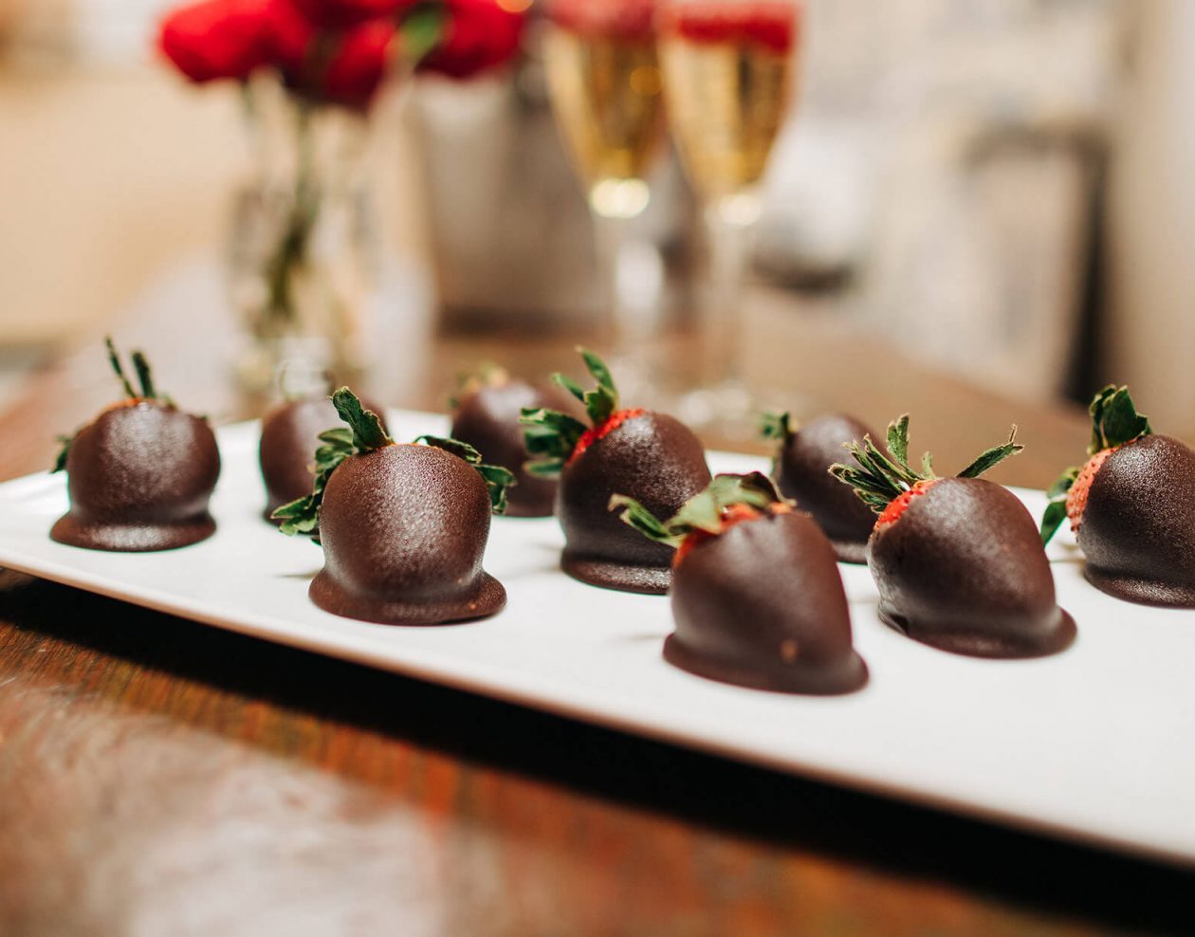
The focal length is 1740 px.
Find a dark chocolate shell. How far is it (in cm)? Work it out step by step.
Location: (968, 574)
Opposite edges: (896, 522), (1066, 646)
Apparent span = √((1066 − 896)² + (646 − 522)²) = 210 px
Physical span ≈ 4.1 cm
Depth = focal length × physical span / apparent span = 1740 × 4.1 / 210 = 34.0 cm
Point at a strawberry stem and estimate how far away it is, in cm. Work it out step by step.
Location: (361, 445)
Opposite edges: (272, 514), (509, 471)
Apparent span = √((509 − 272)² + (514 − 471)²) = 241 px
Physical span ≈ 5.1 cm
Depth = focal length × physical span / apparent span = 1740 × 5.1 / 241 = 36.8 cm
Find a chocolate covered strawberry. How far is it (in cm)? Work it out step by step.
Location: (753, 589)
Opposite edges: (624, 496), (835, 692)
Apparent span = √((835 − 624)² + (692 − 496)²) = 288 px
Physical span ≈ 5.3 cm
Depth = focal length × physical span / apparent span = 1740 × 5.3 / 288 = 32.0 cm
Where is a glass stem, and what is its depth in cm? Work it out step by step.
Location: (623, 304)
Opposite edges: (608, 216), (634, 391)
Apparent span = √((634 − 608)² + (391 − 216)²) = 177 px
Physical span ≈ 8.1 cm
Depth = focal length × physical span / apparent span = 1740 × 8.1 / 177 = 79.6 cm
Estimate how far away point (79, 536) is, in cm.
38.5
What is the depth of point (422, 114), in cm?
82.5
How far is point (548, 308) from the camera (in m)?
0.863
